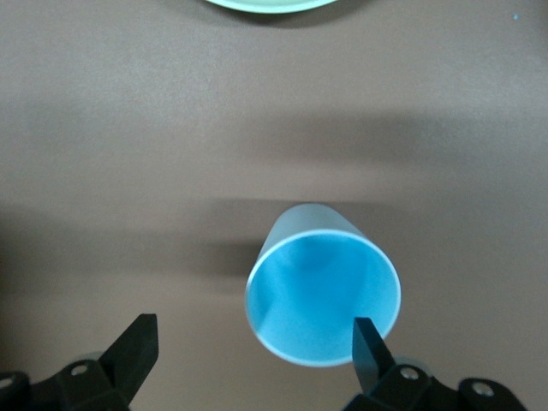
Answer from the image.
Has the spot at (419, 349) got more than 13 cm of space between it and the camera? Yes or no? Yes.
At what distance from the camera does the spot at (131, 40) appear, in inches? 8.1 in.
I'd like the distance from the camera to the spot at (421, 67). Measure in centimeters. 20.8 cm.
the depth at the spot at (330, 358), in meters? 0.172 m.
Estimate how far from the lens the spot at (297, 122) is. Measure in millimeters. 219 mm.
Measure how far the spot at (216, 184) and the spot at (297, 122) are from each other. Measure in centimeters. 7.0 cm.
